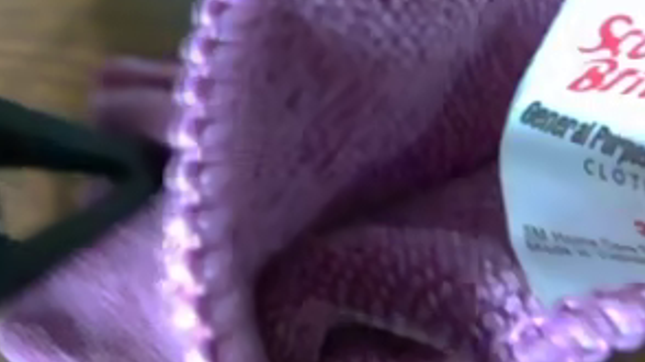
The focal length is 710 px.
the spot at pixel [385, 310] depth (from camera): 0.091 m.
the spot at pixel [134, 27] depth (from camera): 0.285 m.
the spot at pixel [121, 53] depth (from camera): 0.285 m.
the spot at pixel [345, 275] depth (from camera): 0.093 m.
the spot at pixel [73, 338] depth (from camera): 0.236 m.
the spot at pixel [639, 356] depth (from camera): 0.162 m.
